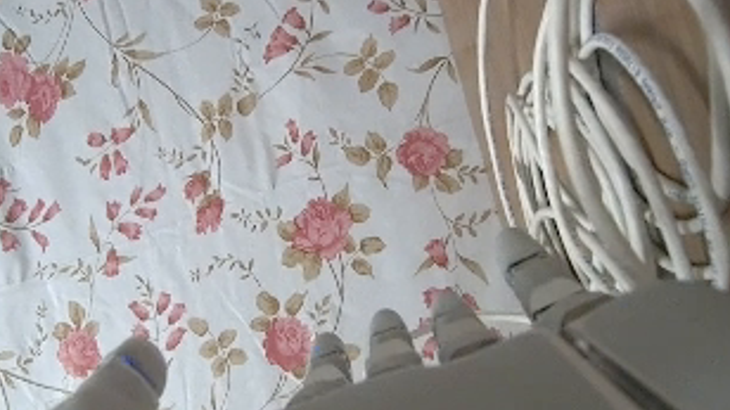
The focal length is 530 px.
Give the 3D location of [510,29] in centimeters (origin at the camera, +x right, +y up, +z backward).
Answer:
(9.0, 10.3, -37.0)

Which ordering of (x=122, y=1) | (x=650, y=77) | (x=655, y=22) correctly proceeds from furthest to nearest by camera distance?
(x=122, y=1)
(x=655, y=22)
(x=650, y=77)

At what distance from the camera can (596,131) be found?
0.820 ft

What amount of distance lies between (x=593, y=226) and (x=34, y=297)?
0.527 metres

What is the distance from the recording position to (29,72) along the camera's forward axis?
0.555 metres

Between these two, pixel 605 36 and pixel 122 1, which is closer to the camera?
pixel 605 36

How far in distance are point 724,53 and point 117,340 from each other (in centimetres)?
51.5

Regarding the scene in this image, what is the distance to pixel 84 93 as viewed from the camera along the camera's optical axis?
54.9 centimetres

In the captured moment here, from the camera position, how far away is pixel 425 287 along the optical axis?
0.515m

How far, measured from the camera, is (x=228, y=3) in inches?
22.06

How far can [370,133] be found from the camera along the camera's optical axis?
0.536 metres

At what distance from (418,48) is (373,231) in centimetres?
17.3

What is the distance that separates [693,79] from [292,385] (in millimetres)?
397

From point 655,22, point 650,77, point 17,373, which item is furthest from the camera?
point 17,373

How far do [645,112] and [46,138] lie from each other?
55.8 cm

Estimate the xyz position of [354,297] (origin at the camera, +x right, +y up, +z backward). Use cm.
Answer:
(-1.4, -8.3, -51.2)

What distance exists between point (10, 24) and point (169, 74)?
21.2 cm

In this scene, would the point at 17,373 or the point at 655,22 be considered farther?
the point at 17,373

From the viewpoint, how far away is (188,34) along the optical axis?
1.826 feet

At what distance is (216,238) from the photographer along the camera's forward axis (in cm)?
52.1

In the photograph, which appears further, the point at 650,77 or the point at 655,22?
the point at 655,22

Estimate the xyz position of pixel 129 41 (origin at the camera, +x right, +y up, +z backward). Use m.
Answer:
(-0.264, 0.167, -0.558)

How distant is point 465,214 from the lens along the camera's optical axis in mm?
525
